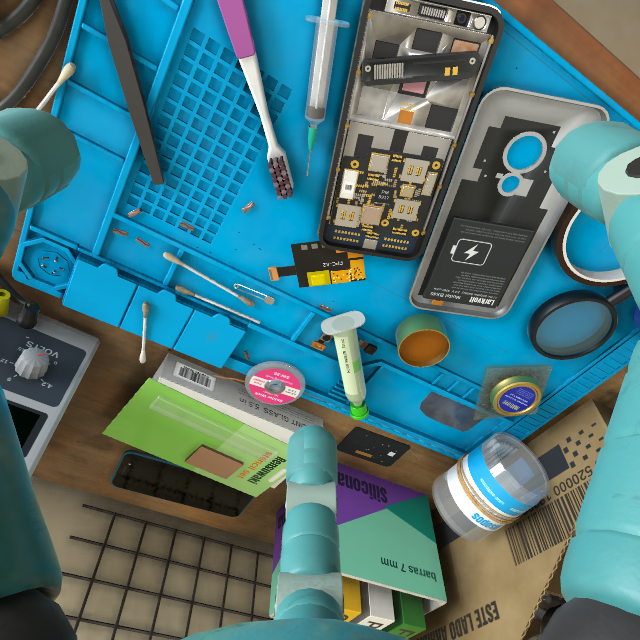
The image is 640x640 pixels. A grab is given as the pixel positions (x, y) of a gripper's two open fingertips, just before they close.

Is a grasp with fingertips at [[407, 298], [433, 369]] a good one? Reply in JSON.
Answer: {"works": true}

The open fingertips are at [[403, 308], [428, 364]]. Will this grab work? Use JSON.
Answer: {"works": true}

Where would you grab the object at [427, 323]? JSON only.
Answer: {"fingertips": [[382, 345], [460, 327]]}

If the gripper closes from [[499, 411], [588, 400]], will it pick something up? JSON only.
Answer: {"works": false, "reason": "slips"}

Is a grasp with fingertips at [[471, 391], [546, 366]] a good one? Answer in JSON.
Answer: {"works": false, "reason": "slips"}

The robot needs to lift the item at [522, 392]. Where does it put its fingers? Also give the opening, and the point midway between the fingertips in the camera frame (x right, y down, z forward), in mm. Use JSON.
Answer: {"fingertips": [[478, 405], [551, 380]], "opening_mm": 62, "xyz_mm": [165, 62, 416]}

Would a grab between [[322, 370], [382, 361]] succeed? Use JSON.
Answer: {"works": true}

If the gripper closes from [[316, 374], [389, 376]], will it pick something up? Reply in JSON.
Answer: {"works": true}

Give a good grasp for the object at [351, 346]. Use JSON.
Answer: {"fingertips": [[327, 367], [376, 361]]}

